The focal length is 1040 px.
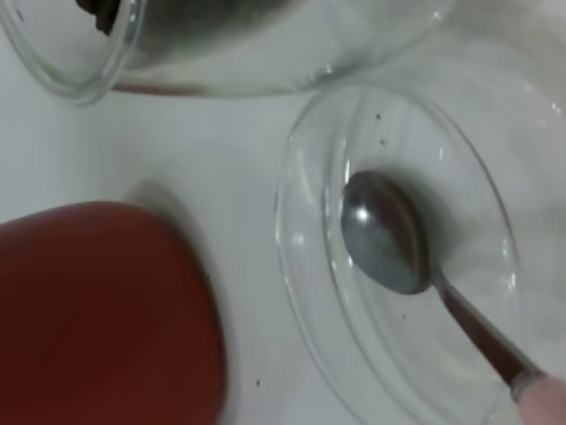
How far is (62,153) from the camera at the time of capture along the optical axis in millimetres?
421

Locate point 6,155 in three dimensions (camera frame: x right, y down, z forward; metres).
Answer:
(-0.132, -0.027, 0.493)

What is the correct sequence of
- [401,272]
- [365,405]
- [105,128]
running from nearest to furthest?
[401,272] → [365,405] → [105,128]

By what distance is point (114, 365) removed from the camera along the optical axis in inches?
11.81

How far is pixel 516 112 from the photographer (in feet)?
0.66

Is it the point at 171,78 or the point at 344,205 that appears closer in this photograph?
the point at 171,78

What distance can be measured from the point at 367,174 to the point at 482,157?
35mm

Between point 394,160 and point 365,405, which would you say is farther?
point 365,405

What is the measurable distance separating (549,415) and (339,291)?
10.8 centimetres

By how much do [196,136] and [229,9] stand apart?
153mm

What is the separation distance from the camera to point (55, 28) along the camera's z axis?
19.2 cm

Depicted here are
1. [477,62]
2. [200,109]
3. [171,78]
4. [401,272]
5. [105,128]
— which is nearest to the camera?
[171,78]

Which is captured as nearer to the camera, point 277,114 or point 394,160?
point 394,160

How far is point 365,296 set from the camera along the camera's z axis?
25.6 cm

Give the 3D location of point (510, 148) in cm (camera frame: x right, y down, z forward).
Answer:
(4.3, -1.2, 20.5)

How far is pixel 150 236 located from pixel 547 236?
15.4 centimetres

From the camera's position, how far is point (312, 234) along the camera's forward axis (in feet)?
0.89

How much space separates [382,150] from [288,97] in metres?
0.04

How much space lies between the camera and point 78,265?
1.013 feet

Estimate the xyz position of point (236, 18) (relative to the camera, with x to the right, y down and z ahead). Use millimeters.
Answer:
(-7, -31, 166)

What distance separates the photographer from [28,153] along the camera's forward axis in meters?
0.46

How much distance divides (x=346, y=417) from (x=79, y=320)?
8.2 centimetres

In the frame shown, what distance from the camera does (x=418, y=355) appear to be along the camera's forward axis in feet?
0.79
